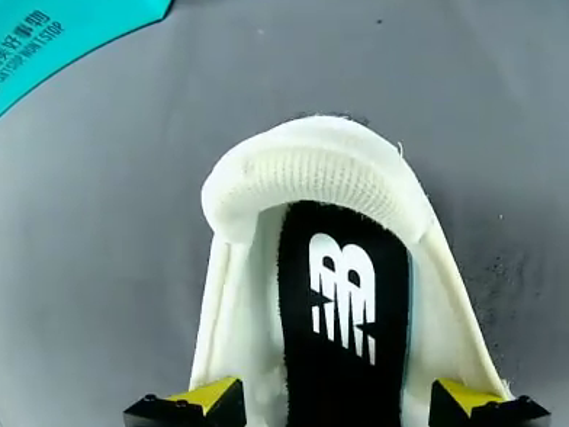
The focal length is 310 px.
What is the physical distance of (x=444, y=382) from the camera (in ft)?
0.264

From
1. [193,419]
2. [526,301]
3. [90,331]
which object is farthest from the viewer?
[90,331]

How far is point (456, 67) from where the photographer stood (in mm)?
156

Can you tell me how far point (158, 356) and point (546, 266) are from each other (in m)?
0.266

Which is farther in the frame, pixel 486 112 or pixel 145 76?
pixel 145 76

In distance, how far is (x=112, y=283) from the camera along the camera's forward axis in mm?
197

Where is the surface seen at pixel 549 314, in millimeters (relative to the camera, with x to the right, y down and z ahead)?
(167, 57, 131)

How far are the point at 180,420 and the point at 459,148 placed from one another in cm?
18.2

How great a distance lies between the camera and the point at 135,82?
205mm

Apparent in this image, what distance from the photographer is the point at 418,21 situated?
0.535ft

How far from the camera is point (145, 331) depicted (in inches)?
7.41

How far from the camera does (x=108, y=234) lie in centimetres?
19.9

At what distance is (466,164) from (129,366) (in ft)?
0.881

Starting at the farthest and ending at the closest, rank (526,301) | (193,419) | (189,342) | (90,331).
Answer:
1. (90,331)
2. (189,342)
3. (526,301)
4. (193,419)

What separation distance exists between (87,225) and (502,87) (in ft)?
1.013

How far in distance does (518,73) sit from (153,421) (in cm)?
25.8

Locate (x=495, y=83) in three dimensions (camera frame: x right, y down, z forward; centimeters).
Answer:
(12.8, -9.2, 15.0)

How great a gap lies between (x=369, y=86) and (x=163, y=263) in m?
0.167

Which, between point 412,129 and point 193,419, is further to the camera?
point 412,129

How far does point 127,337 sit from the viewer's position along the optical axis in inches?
7.56

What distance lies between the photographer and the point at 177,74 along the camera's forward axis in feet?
0.642

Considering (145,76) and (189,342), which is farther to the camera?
(145,76)

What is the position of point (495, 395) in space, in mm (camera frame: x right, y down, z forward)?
(65, 55, 65)
